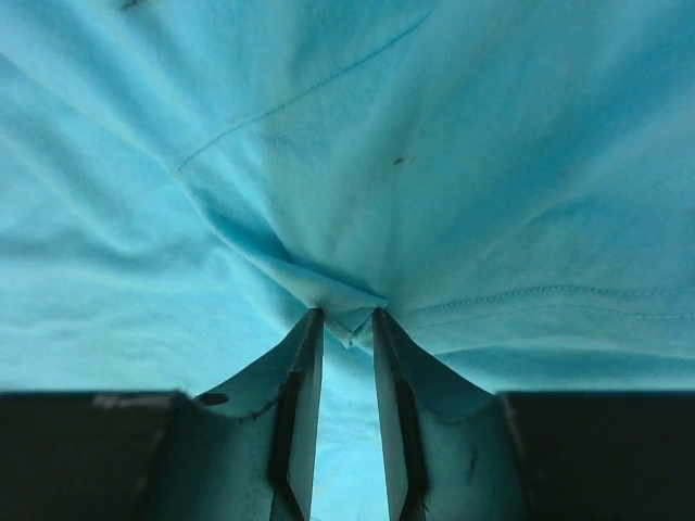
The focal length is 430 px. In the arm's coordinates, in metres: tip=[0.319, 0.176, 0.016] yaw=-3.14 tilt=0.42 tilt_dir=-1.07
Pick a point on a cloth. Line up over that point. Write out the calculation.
Cloth: pixel (471, 167)
Spot straight below the gripper: (347, 318)
Offset right in the image ≈ 0.036 m
Offset up in the image ≈ 0.055 m
Image right, in the arm's axes = (cos(yaw), sin(yaw)) = (cos(-3.14), sin(-3.14)) = (-1.000, -0.002)
Image up, in the arm's axes = (-sin(yaw), cos(yaw)) = (0.002, -1.000)
Move = offset right × image right + offset up × image up = 0.036 × (-1.000, -0.002) + 0.055 × (0.002, -1.000) = (-0.036, -0.055) m
Target = tip + move = (0.319, 0.176) + (-0.036, -0.055) = (0.283, 0.121) m
Distance to move = √((-0.036)² + (-0.055)²) = 0.066 m
Lined up before the move (within 0.02 m)? 0.066 ≥ 0.02, so no
